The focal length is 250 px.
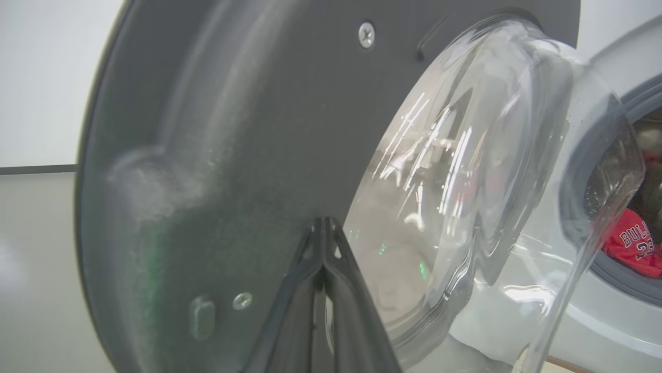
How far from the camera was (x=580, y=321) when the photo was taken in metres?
0.382

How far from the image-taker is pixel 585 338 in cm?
38.1

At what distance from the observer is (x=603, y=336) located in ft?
1.205
